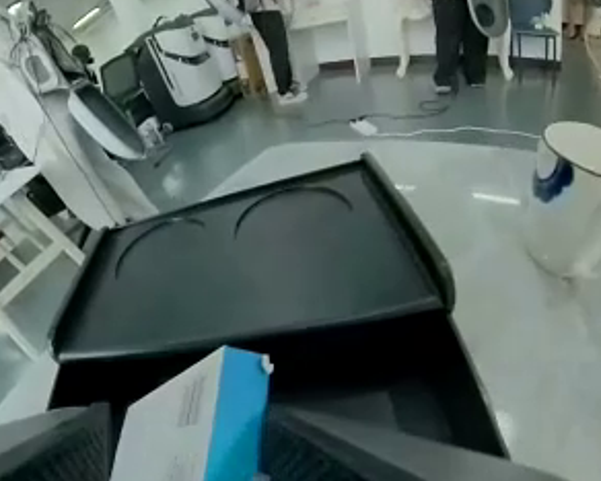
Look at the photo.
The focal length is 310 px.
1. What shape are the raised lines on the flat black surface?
They are curved arcs, like parts of circles.
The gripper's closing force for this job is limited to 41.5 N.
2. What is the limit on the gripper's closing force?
41.5 N
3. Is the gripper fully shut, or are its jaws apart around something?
Jaws apart, around a box
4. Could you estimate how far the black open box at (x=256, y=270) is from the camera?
Looks like 0.6 feet.
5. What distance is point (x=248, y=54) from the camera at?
Point (x=248, y=54) sits about 10.4 feet away.
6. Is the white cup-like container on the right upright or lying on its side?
Upright
